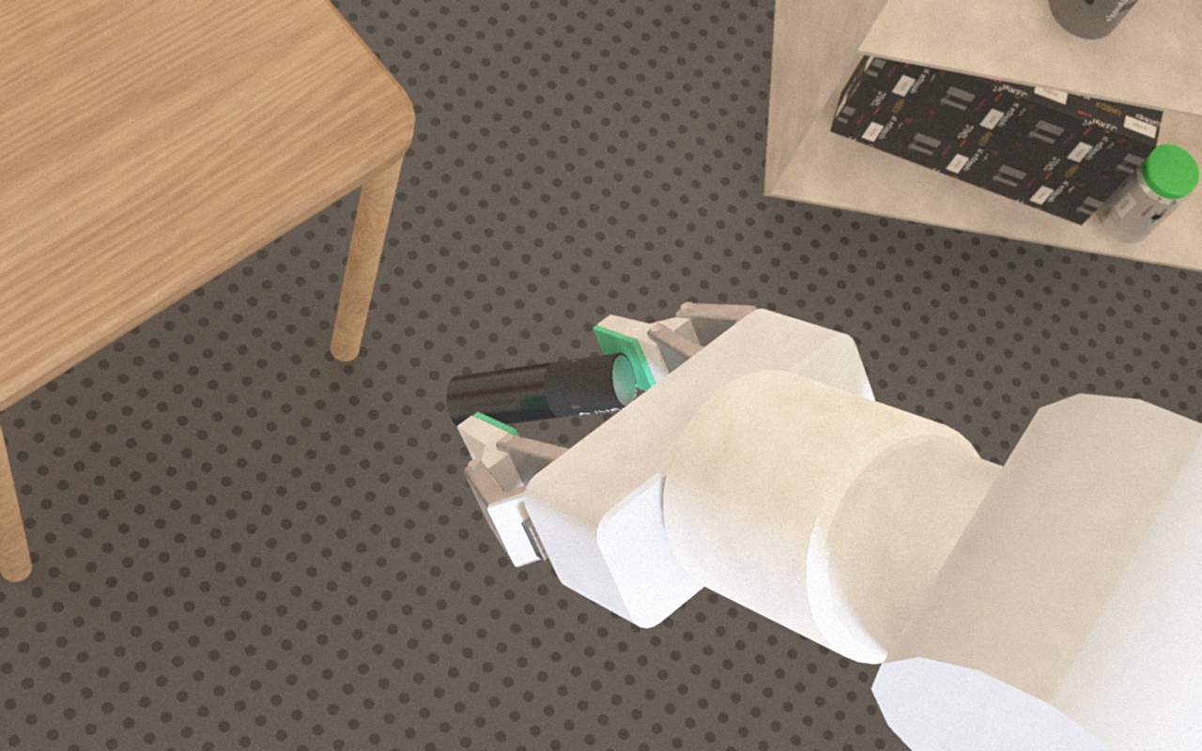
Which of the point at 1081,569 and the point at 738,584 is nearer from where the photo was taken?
the point at 1081,569

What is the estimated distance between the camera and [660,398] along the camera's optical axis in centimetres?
65.6

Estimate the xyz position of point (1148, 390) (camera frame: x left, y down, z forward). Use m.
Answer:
(-0.594, 0.017, 2.140)

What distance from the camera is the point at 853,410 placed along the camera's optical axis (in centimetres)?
58.7

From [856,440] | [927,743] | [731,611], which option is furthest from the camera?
[731,611]

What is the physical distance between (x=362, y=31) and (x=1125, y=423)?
1.688 metres

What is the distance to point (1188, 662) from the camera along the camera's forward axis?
48.7 cm

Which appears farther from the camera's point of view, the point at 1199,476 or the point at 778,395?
the point at 778,395

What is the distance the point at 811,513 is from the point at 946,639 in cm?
8.0

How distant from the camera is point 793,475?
1.885ft

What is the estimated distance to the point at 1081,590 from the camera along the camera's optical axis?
48.8 centimetres

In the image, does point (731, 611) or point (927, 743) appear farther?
point (731, 611)

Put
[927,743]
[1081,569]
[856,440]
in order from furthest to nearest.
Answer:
[856,440]
[927,743]
[1081,569]

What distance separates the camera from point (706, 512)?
60.0 cm

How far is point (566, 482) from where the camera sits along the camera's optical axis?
63.4 centimetres

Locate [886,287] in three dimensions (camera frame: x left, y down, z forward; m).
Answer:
(-0.306, -0.094, 2.123)

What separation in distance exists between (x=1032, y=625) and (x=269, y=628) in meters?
1.440

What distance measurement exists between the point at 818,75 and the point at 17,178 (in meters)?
0.838

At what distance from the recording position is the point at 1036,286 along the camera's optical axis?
7.090ft

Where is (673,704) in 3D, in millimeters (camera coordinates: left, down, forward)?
(-70, 317, 1903)

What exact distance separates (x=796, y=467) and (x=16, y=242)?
1014mm

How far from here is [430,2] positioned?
214.2 cm
